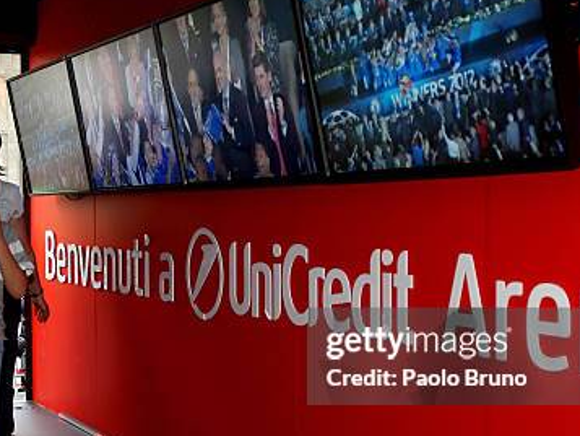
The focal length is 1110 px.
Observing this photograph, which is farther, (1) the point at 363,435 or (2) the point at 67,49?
(2) the point at 67,49

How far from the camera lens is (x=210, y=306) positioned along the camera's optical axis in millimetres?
4905

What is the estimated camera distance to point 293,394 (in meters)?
4.31

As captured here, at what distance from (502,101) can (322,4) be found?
2.82ft

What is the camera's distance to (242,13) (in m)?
4.12

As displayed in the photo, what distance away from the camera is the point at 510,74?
2.90 meters

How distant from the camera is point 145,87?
5068mm

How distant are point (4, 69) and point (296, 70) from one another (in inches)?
752

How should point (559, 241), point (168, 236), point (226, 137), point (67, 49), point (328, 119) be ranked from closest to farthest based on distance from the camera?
point (559, 241), point (328, 119), point (226, 137), point (168, 236), point (67, 49)

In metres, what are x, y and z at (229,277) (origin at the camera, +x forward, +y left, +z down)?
(4.74, 0.26, 0.25)

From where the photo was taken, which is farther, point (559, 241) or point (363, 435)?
point (363, 435)

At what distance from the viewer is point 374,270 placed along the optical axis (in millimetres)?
3840

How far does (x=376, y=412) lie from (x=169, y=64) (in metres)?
1.81

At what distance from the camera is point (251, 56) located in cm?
413

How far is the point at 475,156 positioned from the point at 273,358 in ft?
5.19

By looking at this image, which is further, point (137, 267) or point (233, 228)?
point (137, 267)

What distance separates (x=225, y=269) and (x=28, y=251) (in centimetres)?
85

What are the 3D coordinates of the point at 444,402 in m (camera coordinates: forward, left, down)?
(3.54, -0.49, 0.58)

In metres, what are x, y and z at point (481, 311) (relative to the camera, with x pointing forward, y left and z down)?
(3.36, -0.57, 0.28)

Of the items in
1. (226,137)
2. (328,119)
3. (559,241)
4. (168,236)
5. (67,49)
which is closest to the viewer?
(559,241)

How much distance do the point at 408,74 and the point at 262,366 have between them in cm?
167

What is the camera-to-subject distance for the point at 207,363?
4.96 meters

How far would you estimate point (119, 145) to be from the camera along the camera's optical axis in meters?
5.52
